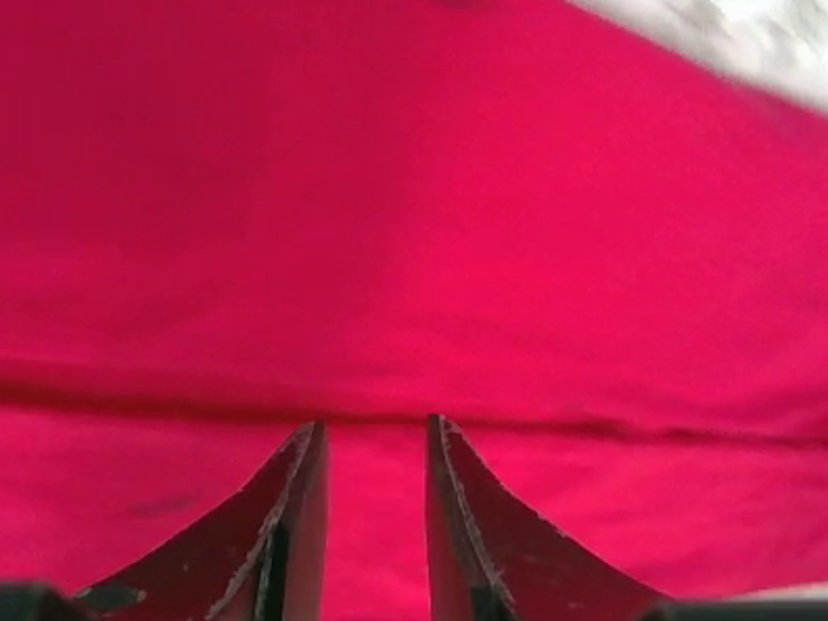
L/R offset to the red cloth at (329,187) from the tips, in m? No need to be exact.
The lateral move that lines the hand up with the red cloth at (329,187) is 0.01 m to the left.
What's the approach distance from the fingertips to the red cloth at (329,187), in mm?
Only counting the approach direction, the red cloth at (329,187) is forward of the fingertip plane by 65 mm.
